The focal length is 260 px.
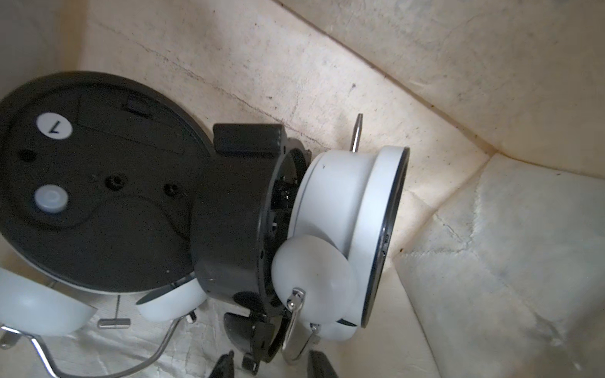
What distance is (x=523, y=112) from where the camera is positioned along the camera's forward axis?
0.169 meters

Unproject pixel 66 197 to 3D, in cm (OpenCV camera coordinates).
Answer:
(-11.0, 0.3, 10.9)

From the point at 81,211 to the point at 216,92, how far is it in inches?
4.84

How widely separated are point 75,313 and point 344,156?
0.537 ft

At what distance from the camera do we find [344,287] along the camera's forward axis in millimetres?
131

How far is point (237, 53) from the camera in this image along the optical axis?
19.3cm

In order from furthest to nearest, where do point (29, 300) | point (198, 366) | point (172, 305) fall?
point (198, 366) > point (172, 305) > point (29, 300)

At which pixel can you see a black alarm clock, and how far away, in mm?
(234, 211), 123 mm

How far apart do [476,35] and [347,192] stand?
0.094 m

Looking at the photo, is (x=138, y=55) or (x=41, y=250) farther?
(x=138, y=55)

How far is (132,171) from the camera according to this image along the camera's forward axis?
5.31 inches

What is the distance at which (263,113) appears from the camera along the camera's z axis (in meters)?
0.210

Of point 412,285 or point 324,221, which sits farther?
point 412,285

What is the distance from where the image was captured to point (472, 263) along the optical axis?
0.192 meters

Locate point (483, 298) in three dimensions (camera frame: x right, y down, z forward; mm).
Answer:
(114, 66, 174)

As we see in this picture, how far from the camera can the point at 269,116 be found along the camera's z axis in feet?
0.696

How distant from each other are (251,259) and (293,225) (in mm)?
40

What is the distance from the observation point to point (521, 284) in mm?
161
